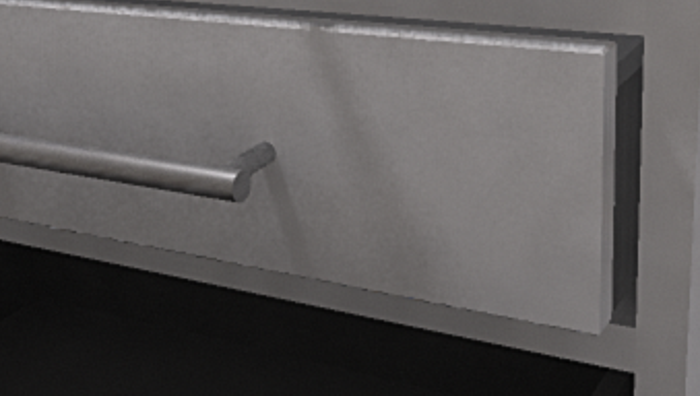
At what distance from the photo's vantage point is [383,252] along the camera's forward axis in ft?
1.330

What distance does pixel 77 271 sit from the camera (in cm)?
65.5

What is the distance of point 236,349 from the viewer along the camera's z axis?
0.609m

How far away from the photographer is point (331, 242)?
0.415 metres

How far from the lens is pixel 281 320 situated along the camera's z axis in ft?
1.944
